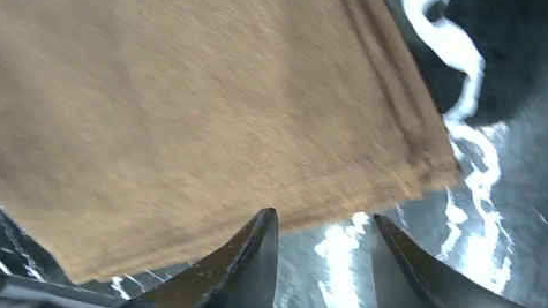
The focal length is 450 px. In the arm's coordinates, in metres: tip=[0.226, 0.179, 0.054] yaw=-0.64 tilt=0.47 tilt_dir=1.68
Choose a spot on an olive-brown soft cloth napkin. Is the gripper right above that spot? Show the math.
Olive-brown soft cloth napkin: at (180, 58)
Going straight down, the gripper lands at: (357, 159)
Offset right in the image ≈ -0.074 m
Offset up in the image ≈ 0.038 m
Image right, in the arm's axes = (cos(yaw), sin(yaw)) = (cos(-0.64), sin(-0.64)) = (0.802, -0.597)
Image up, in the arm's axes = (-sin(yaw), cos(yaw)) = (0.597, 0.802)
Move = offset right · image right + offset up · image up = -0.074 · (0.802, -0.597) + 0.038 · (0.597, 0.802) = (-0.037, 0.075) m
New position = tip + move = (0.226, 0.179) + (-0.037, 0.075) = (0.189, 0.254) m
Distance to move = √((-0.037)² + 0.075²) = 0.084 m
Lined up (within 0.02 m)? 0.084 ≥ 0.02, so no
